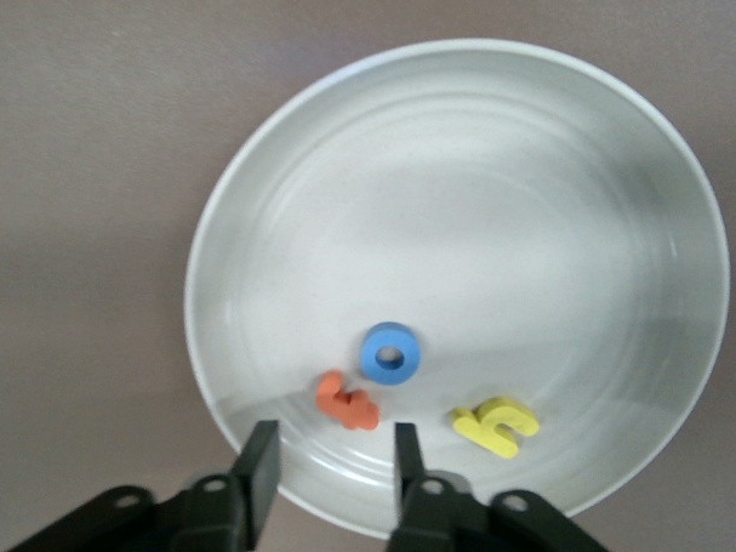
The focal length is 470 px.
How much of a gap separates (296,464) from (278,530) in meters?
0.06

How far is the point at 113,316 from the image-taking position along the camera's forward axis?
7.89 inches

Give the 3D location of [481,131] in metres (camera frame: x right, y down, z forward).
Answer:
(0.041, -0.052, 0.168)

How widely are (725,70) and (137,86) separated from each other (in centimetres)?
21.6

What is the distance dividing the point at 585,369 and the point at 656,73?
0.12 metres

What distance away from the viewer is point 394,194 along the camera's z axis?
0.587 feet

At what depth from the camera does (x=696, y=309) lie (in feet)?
0.57

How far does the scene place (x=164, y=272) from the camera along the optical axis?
194mm

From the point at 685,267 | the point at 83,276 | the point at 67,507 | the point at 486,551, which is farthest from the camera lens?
the point at 67,507

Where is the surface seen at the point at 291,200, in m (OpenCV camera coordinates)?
(-0.028, -0.028, 0.176)

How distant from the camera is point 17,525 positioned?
0.768ft

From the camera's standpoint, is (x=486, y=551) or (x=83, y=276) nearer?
(x=486, y=551)

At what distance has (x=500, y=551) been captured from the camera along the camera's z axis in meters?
0.10

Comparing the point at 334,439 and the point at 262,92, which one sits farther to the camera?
the point at 334,439

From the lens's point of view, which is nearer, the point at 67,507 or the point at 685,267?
the point at 685,267

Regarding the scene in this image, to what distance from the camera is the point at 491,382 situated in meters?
0.20

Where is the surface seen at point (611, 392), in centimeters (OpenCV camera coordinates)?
(10.2, 4.9, 19.5)

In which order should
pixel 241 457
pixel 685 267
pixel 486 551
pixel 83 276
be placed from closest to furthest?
pixel 486 551 < pixel 241 457 < pixel 685 267 < pixel 83 276

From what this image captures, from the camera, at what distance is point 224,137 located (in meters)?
0.18

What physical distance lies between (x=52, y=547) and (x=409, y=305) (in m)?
0.13

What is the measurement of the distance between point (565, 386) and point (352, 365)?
9.2 centimetres

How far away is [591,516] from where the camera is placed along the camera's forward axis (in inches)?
8.87

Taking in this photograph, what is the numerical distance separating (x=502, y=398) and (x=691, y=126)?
5.08 inches
